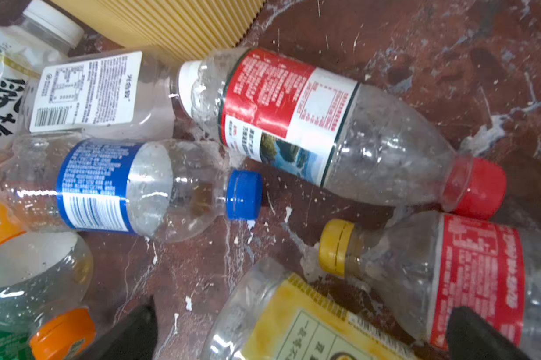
**distance gripper fingertips→the bottle at (155,188)?
(1) 5.7 centimetres
(2) 11.6 centimetres**
2

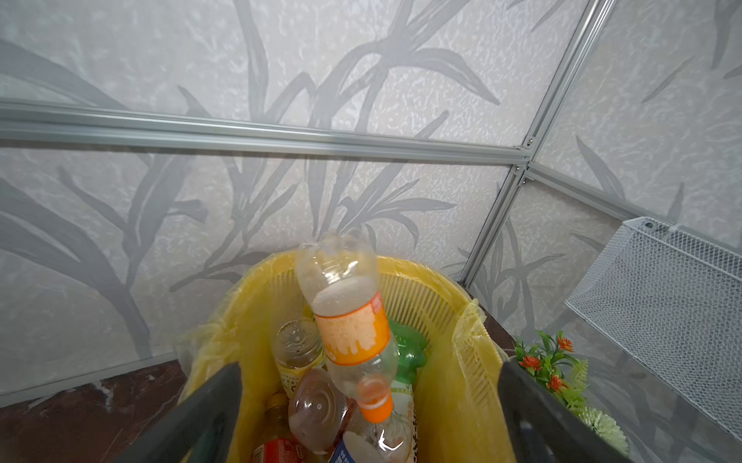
**distance gripper fingertips→the yellow bin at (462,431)?
(1) 5.5 centimetres
(2) 2.7 centimetres
(3) 23.3 centimetres
(4) 11.4 centimetres**
3

